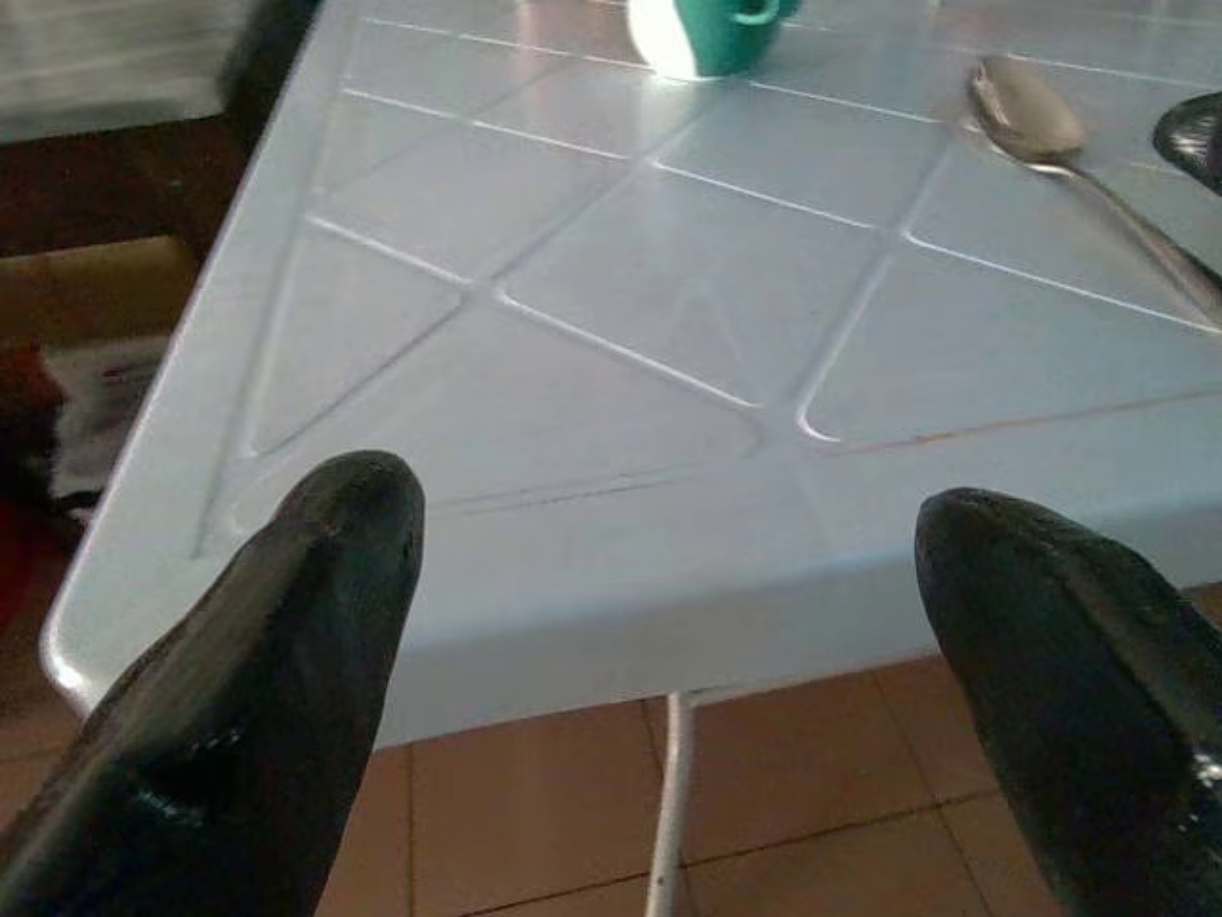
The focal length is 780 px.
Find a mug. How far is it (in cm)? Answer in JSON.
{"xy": [694, 39], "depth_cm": 35.6}
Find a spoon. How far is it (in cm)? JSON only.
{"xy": [1033, 125], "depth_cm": 29.2}
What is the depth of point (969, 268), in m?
0.235
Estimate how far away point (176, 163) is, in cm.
46.0
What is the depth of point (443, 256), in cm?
25.6
